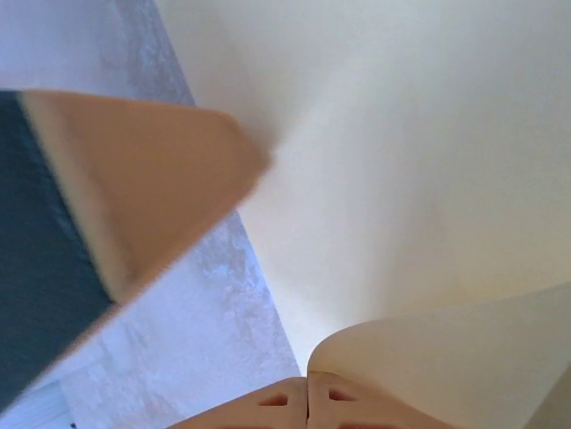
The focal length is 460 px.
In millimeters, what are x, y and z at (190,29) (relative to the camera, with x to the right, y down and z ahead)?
(-24, -47, 119)

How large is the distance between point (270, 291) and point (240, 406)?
0.172 feet

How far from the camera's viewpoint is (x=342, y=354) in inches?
3.83

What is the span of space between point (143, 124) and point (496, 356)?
72mm

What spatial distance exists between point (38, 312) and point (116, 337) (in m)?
0.232

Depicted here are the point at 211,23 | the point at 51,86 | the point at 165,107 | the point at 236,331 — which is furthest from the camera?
the point at 51,86

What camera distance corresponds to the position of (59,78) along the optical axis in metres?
0.213

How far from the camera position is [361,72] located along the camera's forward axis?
82mm

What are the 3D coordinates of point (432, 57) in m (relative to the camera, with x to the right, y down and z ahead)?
(0.023, -0.024, 0.070)

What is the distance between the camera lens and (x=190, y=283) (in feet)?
0.555

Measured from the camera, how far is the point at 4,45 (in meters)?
0.271

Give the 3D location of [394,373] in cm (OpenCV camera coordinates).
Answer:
(2.2, 3.1, 8.8)

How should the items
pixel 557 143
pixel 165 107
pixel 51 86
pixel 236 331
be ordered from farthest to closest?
1. pixel 51 86
2. pixel 236 331
3. pixel 165 107
4. pixel 557 143

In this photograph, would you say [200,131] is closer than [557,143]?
No

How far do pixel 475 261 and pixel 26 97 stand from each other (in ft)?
0.247

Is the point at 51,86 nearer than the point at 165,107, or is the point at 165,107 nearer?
the point at 165,107

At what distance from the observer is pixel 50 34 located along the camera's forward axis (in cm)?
20.3

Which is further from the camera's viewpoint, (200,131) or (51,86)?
(51,86)

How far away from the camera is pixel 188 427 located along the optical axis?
7.0cm

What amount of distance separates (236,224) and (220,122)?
43mm

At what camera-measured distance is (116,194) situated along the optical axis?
75 mm

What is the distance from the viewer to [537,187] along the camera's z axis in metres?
0.063

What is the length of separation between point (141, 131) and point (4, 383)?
46 millimetres
